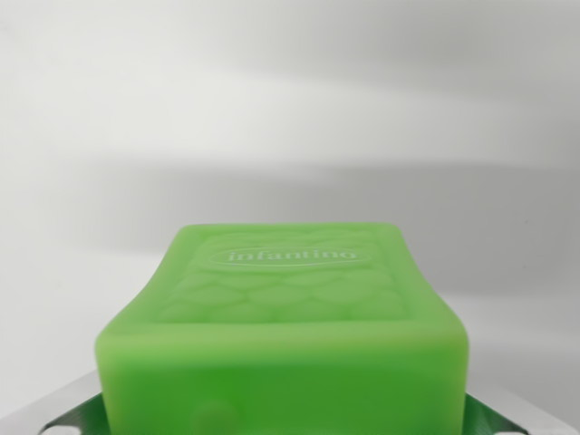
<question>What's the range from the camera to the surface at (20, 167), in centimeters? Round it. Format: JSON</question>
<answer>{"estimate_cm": 19}</answer>
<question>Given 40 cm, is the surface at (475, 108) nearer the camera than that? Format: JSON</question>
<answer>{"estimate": true}</answer>
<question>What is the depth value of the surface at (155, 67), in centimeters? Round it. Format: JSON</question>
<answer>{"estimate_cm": 18}</answer>
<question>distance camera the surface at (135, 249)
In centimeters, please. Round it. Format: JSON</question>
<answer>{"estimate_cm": 20}</answer>
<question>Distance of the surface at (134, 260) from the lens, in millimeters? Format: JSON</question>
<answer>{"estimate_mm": 201}</answer>
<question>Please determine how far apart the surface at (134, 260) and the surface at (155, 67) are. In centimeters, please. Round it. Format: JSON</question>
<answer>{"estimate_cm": 8}</answer>
